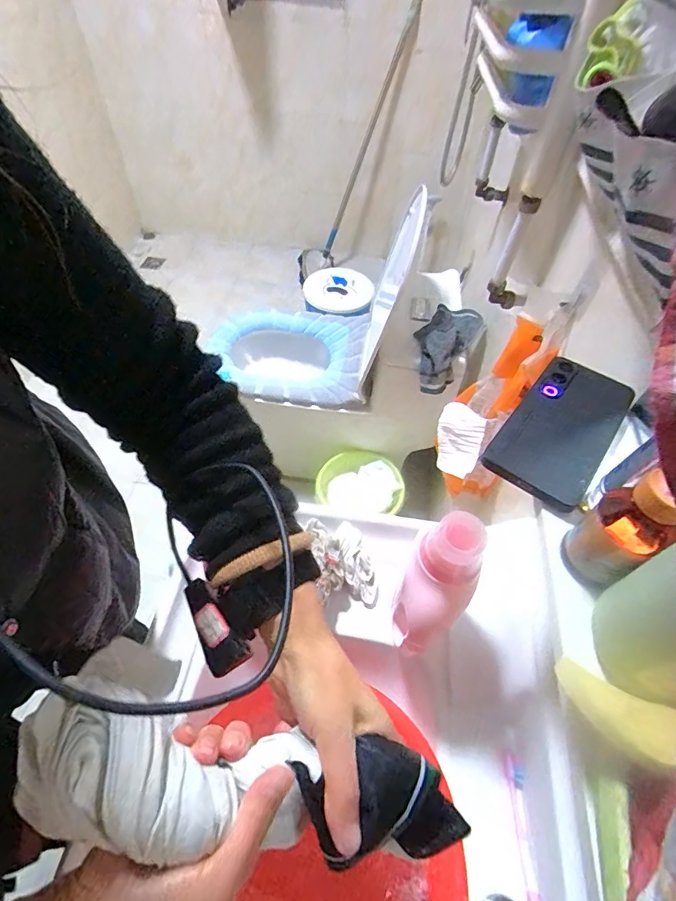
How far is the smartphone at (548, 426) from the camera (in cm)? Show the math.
Edge pixels: (588, 368), (525, 492)
Physical size across the view ≈ 11.8 cm
Apparent size = √((588 − 525)² + (492 − 368)²) = 139 px
Focal length ≈ 440 px
Depth = focal length × physical size / apparent size = 440 × 11.8 / 139 = 37.4 cm
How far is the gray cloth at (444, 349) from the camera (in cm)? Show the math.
Edge pixels: (474, 310), (421, 391)
Physical size across the view ≈ 22.0 cm
Apparent size = √((474 − 421)² + (391 − 310)²) = 97 px
Depth = focal length × physical size / apparent size = 440 × 22.0 / 97 = 99.8 cm
